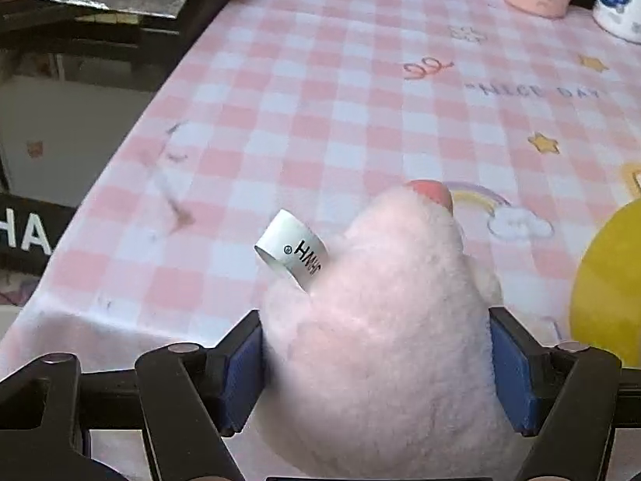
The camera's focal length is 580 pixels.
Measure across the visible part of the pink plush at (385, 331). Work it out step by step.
Physical span ≈ 5.2 cm
Edge pixels: (262, 323), (489, 338)
Span in pixels = √((489 - 262)² + (338 - 323)²) = 227 px
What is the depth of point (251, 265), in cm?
31.0
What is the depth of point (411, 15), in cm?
61.4
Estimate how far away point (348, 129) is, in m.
0.425
